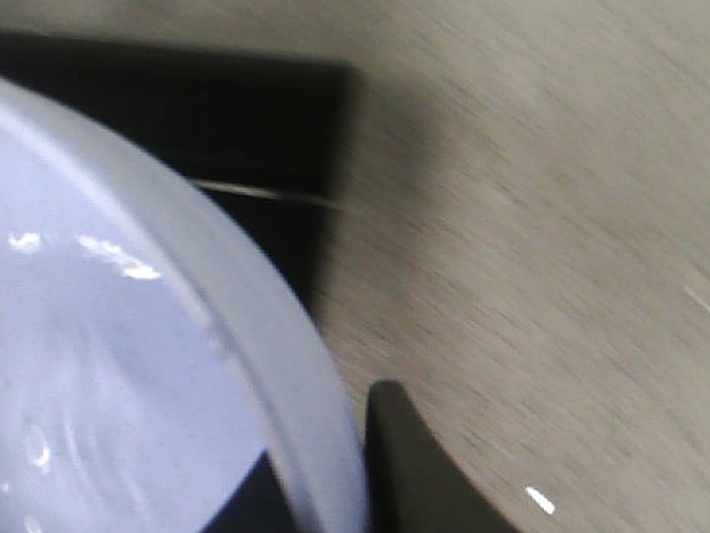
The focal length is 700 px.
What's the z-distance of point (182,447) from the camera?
That's 15.6cm.
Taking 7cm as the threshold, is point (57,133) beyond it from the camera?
yes
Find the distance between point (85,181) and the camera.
It's roughly 9.5cm from the lens.
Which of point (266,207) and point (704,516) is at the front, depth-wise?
Should be point (704,516).
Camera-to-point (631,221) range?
That's 30.1cm.
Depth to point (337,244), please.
About 32.4cm.
